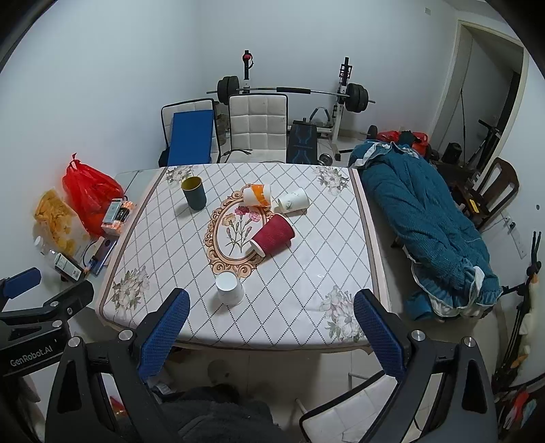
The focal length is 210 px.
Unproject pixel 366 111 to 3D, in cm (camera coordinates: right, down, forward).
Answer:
(121.0, -150.1, 213.6)

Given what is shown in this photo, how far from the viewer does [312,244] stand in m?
0.638

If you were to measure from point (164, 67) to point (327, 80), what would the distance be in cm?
171.4

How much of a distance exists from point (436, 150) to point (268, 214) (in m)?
3.249

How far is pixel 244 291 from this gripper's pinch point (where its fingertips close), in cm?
43.4

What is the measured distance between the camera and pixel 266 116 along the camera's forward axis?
1299 millimetres

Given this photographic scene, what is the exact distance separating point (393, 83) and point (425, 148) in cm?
90.1

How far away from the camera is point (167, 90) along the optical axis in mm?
1190

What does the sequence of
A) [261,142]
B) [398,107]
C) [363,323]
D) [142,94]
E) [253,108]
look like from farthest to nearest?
[398,107] → [261,142] → [253,108] → [142,94] → [363,323]

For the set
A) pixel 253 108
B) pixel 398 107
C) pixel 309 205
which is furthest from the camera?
pixel 398 107

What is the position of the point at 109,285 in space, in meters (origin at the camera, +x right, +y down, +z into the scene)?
(-0.541, 0.181, 0.537)

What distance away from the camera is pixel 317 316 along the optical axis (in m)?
0.506

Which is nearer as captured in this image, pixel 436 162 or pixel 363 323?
pixel 363 323

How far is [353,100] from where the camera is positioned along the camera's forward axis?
1.719m

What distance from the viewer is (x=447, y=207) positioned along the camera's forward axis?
118.0cm

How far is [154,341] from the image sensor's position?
76 millimetres

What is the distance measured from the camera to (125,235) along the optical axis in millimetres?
652

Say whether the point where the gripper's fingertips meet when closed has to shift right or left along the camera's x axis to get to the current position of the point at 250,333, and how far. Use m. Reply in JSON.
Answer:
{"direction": "left", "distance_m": 0.050}

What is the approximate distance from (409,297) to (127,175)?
5.825 feet

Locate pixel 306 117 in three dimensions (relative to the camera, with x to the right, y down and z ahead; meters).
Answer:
(0.437, -1.399, 2.293)

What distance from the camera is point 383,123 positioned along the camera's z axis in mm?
2222

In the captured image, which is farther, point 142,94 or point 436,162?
point 436,162

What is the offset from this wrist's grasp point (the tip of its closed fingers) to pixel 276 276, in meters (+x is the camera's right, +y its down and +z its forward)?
(0.014, 0.090, 0.448)

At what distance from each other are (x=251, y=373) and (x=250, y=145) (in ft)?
4.932

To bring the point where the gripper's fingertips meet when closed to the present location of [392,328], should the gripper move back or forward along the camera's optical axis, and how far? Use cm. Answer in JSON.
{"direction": "back", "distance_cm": 5.1}

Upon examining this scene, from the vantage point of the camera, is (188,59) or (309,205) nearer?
(309,205)

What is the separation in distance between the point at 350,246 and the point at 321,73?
2.146 metres
